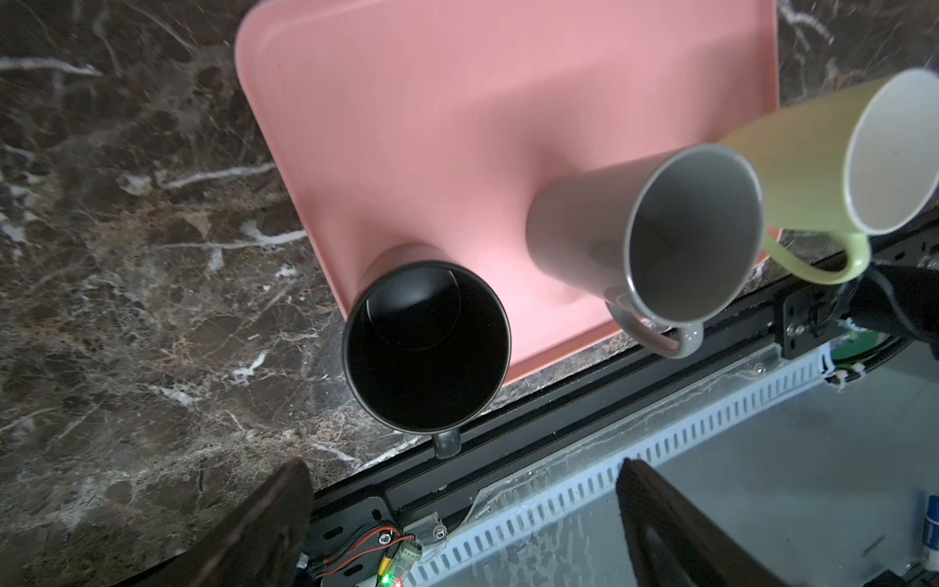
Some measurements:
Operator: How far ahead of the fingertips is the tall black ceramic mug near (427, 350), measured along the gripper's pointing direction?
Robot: Roughly 0.145 meters
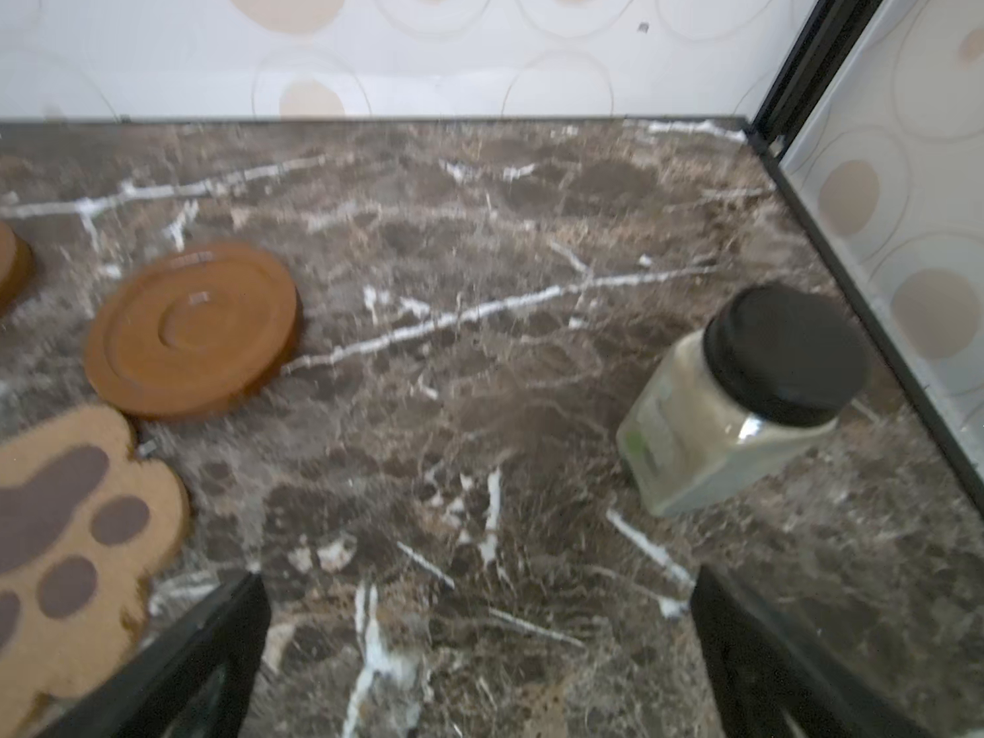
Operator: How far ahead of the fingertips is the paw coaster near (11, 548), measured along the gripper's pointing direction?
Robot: Roughly 0.070 meters
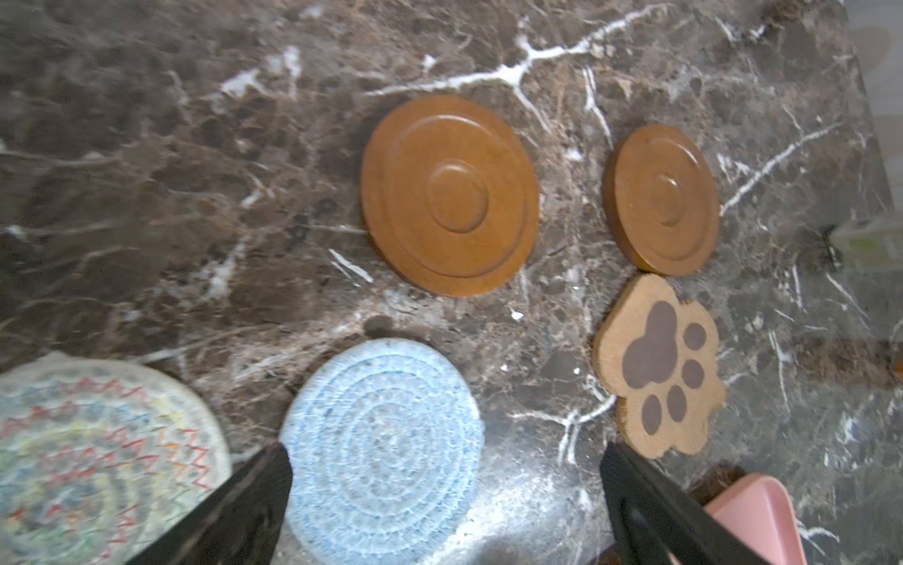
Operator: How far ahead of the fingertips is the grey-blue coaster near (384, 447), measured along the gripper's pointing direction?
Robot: Roughly 0.048 meters
